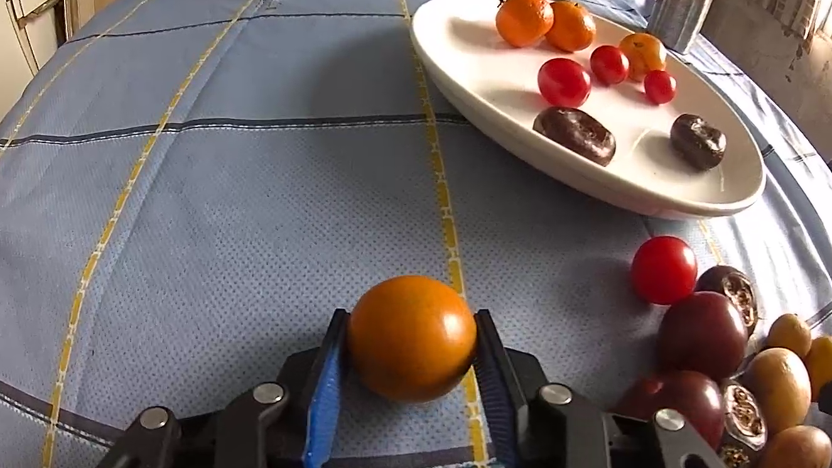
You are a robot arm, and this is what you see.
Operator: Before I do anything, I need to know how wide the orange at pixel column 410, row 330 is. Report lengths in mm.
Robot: 35
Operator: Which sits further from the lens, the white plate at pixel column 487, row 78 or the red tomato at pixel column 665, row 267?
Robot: white plate
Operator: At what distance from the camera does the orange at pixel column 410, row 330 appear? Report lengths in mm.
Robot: 95
